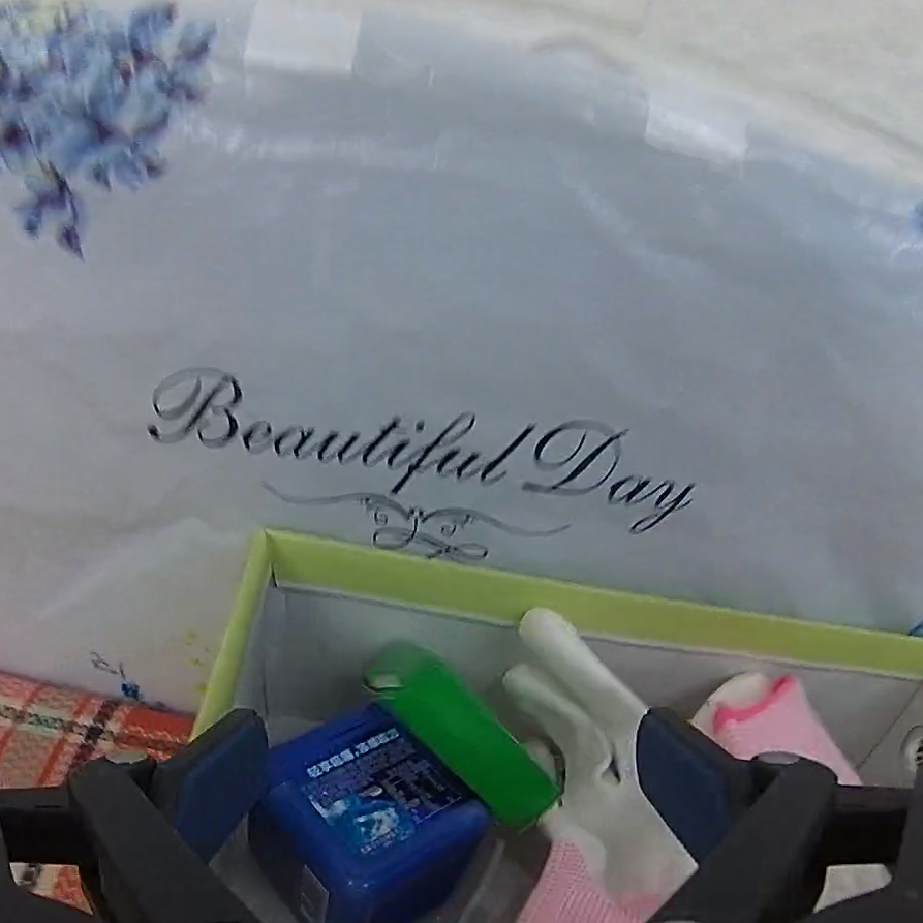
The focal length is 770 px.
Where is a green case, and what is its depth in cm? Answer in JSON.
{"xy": [471, 739], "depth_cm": 21.9}
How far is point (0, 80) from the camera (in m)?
0.16
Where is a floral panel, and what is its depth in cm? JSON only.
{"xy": [410, 299], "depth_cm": 20.5}
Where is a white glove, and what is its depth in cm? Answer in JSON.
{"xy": [594, 713], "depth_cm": 24.9}
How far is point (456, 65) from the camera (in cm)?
17.2
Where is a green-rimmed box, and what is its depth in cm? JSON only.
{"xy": [668, 610], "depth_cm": 25.6}
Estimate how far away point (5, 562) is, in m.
0.26
